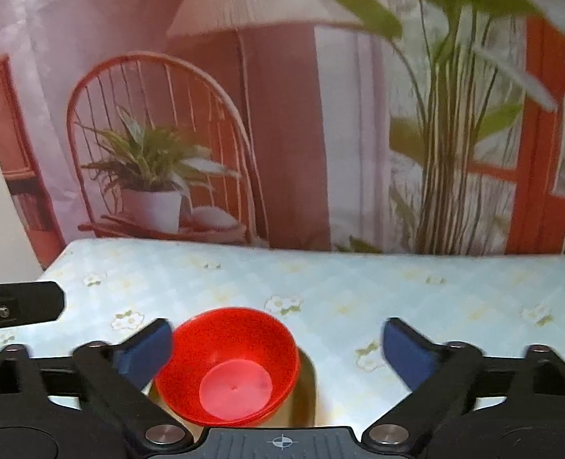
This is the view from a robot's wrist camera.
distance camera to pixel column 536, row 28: 36.6 cm
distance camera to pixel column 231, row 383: 34.1 cm
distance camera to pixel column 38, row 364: 7.4 cm
